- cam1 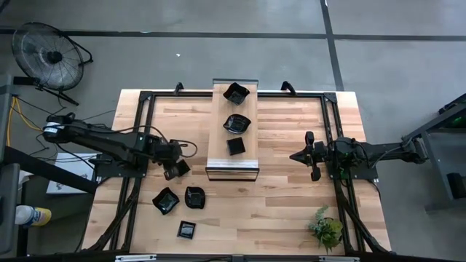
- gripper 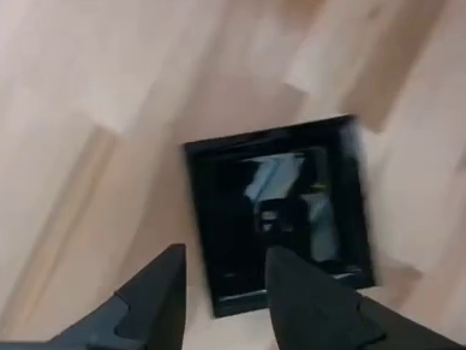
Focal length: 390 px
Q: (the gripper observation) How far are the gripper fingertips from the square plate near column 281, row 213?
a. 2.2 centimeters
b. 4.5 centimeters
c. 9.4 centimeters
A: b
